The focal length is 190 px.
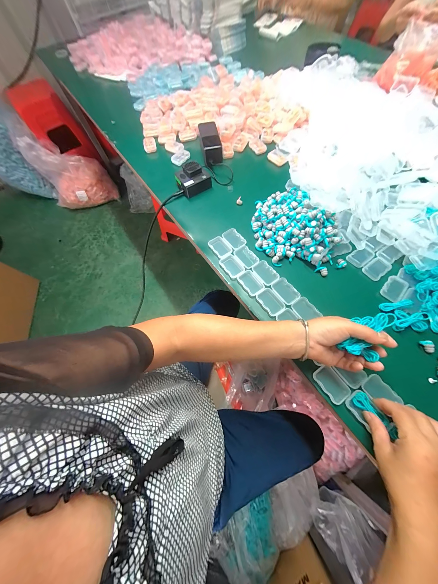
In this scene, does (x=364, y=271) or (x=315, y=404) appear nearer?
(x=364, y=271)

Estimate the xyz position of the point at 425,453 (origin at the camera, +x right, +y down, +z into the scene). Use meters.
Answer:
(0.234, 0.183, 0.212)

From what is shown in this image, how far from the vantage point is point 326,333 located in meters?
0.263

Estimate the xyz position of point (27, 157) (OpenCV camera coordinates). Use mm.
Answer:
(-1436, -1011, 1403)

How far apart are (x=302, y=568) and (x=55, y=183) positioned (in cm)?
260.2

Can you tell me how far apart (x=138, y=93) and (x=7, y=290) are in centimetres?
131.0

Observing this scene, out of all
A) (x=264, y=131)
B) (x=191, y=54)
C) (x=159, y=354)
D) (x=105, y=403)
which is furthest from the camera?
(x=191, y=54)

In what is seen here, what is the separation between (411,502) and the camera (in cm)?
20.3

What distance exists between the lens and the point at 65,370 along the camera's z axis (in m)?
0.176

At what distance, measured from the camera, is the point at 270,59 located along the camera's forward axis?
0.921 meters

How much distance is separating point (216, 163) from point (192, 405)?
60.8 cm

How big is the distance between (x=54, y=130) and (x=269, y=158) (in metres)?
1.884

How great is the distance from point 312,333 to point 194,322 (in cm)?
17.3

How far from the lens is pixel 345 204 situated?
42.1 centimetres

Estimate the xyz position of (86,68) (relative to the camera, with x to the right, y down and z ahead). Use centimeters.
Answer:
(-65.3, -110.1, 92.2)

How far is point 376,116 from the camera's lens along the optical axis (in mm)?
523

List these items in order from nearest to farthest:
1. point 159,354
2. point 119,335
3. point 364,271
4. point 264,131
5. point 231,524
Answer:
1. point 119,335
2. point 159,354
3. point 364,271
4. point 264,131
5. point 231,524

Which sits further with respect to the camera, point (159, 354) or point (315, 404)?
point (315, 404)

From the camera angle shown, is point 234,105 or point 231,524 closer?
point 234,105

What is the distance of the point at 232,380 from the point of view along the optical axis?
560 millimetres

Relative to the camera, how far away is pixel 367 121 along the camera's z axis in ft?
1.718

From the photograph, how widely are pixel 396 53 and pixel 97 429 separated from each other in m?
1.167

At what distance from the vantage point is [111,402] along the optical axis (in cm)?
21.0
